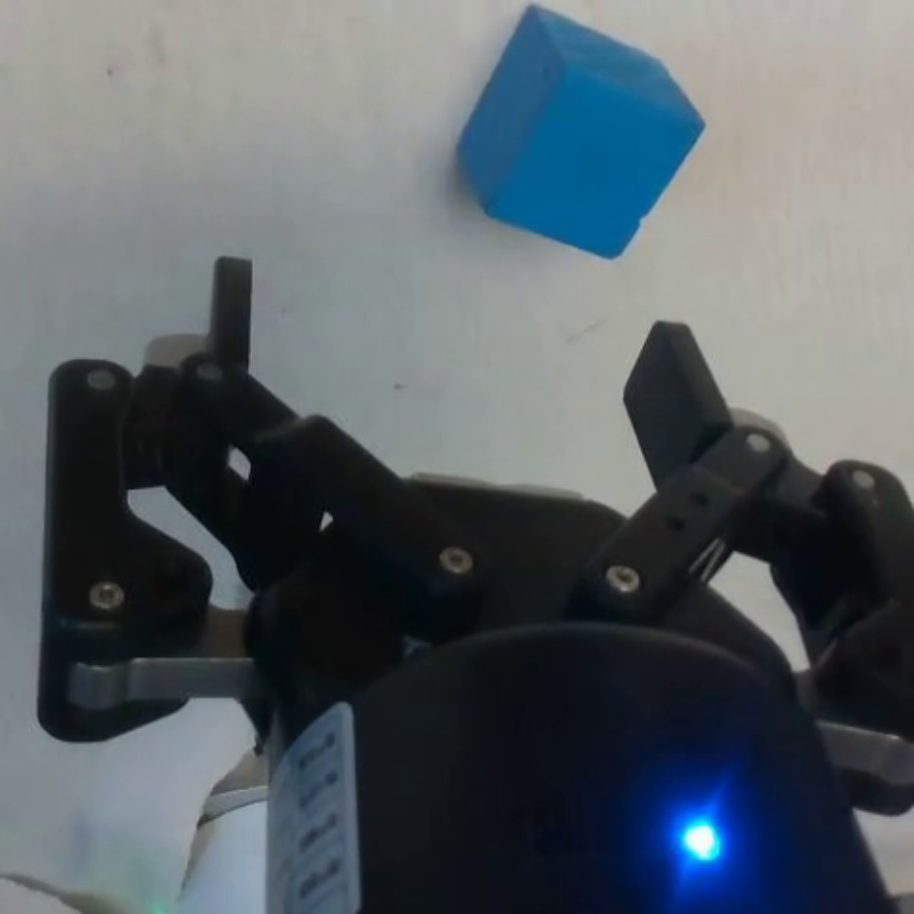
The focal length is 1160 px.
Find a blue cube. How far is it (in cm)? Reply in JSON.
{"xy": [580, 132], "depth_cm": 33.8}
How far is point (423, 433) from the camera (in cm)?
47.6
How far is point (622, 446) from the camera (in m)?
0.488
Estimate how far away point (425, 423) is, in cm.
47.3
